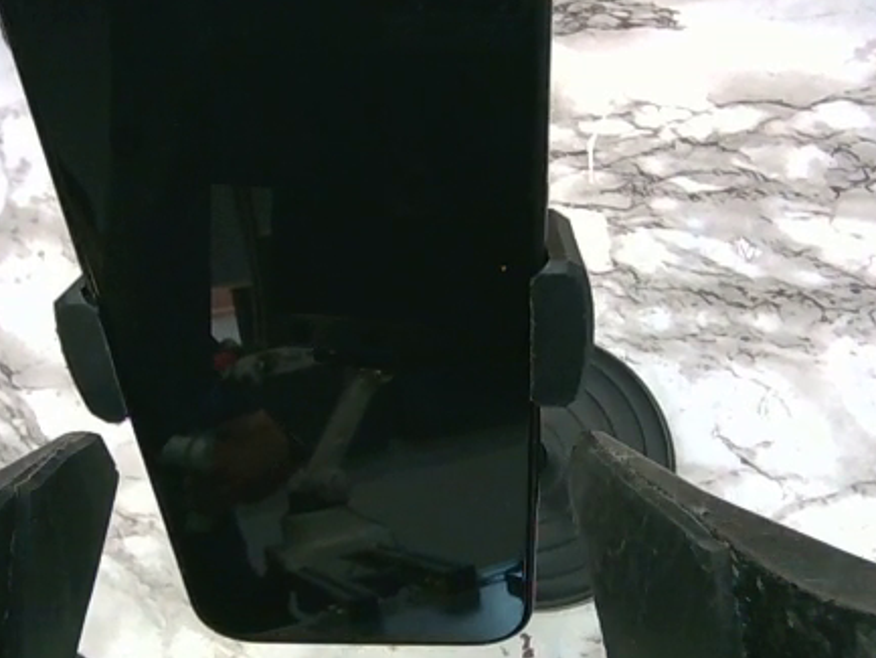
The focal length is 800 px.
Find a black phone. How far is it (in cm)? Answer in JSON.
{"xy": [282, 61], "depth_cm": 10.3}
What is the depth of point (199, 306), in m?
0.125
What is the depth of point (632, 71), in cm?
36.8
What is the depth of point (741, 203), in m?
0.332
